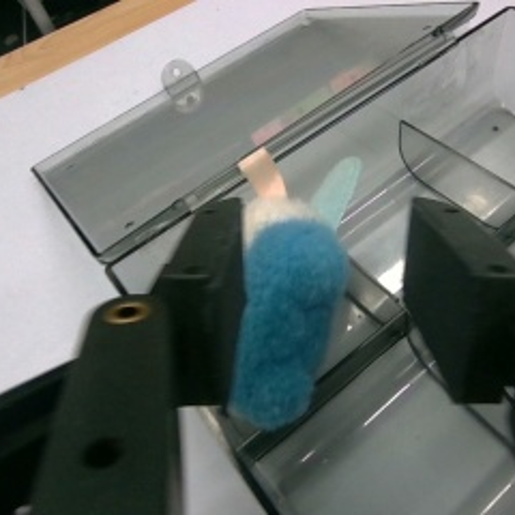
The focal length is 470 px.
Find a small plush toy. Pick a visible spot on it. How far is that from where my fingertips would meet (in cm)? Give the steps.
Where the fingertips would meet: pixel (335, 266), depth ≈ 11.2 cm
Small plush toy: pixel (295, 258), depth ≈ 12.3 cm
Forward = object depth - fingertip depth = 12.3 - 11.2 = 1.1 cm
Right of the fingertips ≈ -1.0 cm
Down from the fingertips ≈ -0.2 cm
Total distance = √(forward² + right² + down²) = √(1.1² + (-1.0)² + (-0.2)²) = 1.5 cm
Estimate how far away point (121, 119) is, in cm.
25.2
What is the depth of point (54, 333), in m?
0.180
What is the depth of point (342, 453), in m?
0.138
